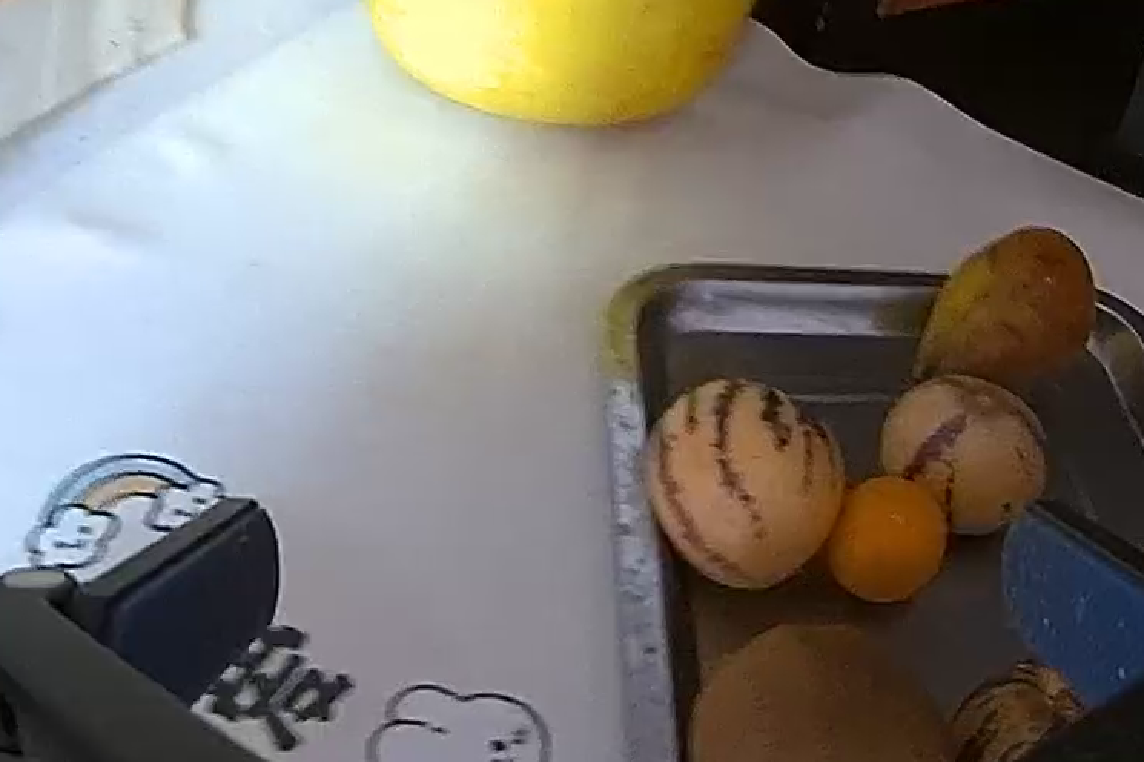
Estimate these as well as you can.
**Question:** Which side edge of the frame is the metal tray at (1137, 455) closest to: left or right?
**Answer:** Right.

**Question:** Suppose the image is cut down the middle and the two halves trade places. Would the part of the metal tray at (1137, 455) then sit in the left-hand half?
**Answer:** Yes.

**Question:** Left or right: which direction should I push the pale round fruit at (745, 475) to widen its gap from the photo's centre line?
**Answer:** Right.

